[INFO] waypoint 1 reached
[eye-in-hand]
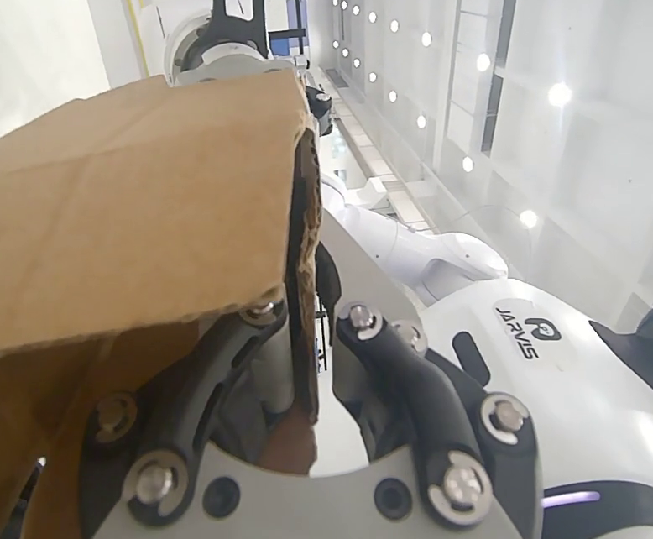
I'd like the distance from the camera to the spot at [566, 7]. 4.04 meters
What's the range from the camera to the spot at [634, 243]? 4.17 meters
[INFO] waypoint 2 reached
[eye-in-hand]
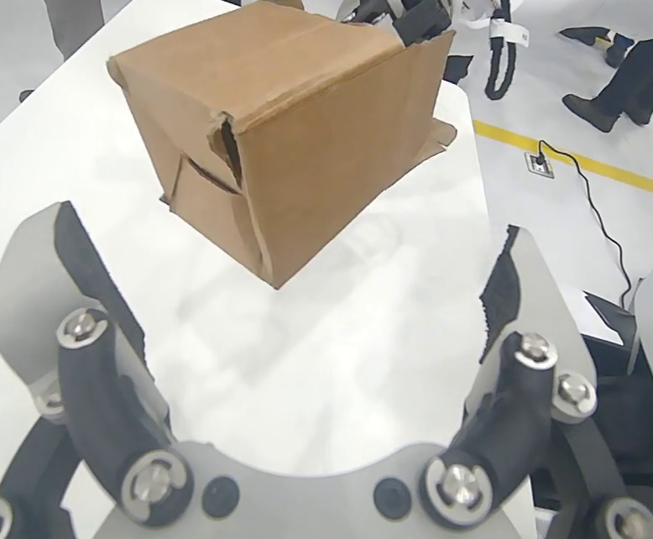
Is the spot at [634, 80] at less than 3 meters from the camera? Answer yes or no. yes
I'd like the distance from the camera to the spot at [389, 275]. 0.45 meters
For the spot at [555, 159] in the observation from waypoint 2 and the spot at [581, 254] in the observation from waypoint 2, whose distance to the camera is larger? the spot at [555, 159] in the observation from waypoint 2
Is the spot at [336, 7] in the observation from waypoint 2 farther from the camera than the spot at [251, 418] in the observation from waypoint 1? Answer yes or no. yes
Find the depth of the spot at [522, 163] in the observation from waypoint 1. 5.17 meters
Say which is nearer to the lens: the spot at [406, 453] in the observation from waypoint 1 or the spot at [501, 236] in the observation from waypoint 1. the spot at [406, 453] in the observation from waypoint 1
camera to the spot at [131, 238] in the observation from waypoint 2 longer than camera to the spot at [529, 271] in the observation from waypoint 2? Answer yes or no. yes
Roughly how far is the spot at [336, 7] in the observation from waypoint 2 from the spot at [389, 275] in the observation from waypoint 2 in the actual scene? 2.08 meters
